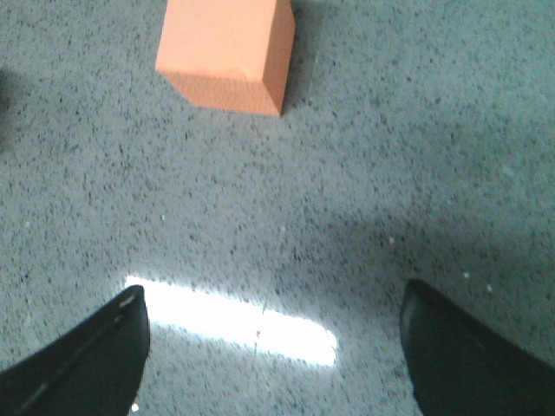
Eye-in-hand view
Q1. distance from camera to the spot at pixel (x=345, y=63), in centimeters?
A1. 27.4 cm.

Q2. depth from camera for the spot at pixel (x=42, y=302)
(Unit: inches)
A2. 11.4 in.

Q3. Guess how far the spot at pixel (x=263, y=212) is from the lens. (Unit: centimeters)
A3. 27.1 cm.

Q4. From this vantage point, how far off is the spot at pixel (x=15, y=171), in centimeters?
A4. 30.4 cm.

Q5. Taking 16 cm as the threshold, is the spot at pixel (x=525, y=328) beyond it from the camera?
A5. Yep.

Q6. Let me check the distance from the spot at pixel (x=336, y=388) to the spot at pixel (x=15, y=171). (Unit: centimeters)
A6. 26.1 cm.

